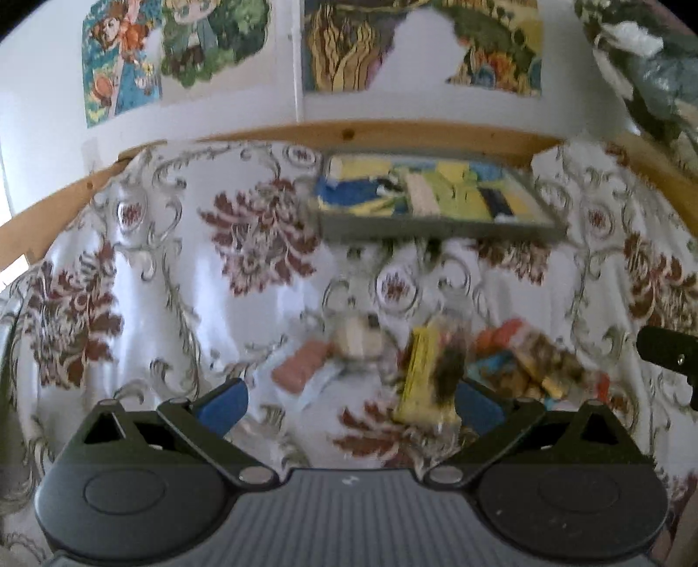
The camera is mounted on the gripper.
What depth would a depth sensor at the camera report for the point at column 349, row 259?
Answer: 16.2in.
What is the direct line distance between the point at column 349, row 259 and the point at column 248, row 273?
Answer: 5.2in.
What's the z-distance of the point at column 248, row 273 from the camera?
Answer: 13.8in.
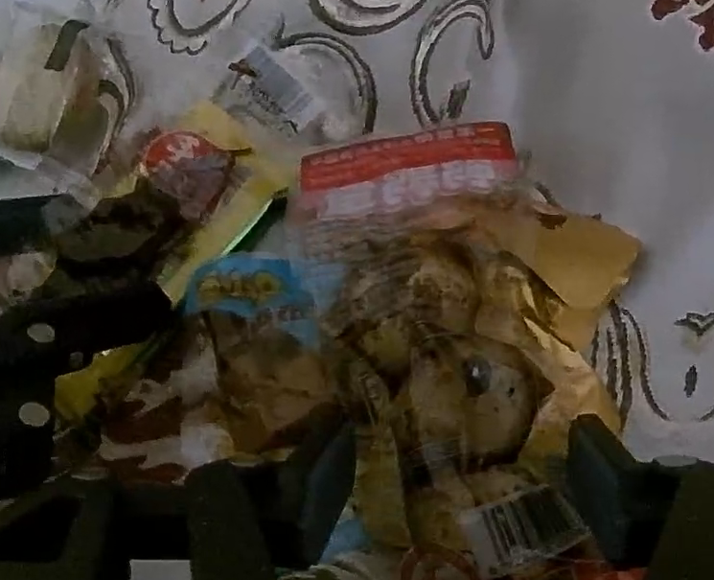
What depth would a depth sensor at the camera report for the point at column 534, row 319?
Answer: 6.4in.
What is the direct line distance between the point at column 163, row 58 and the point at column 700, row 328?
Answer: 7.9in.
What's the z-distance of the point at column 700, row 328 from the camera?
Answer: 7.0in.
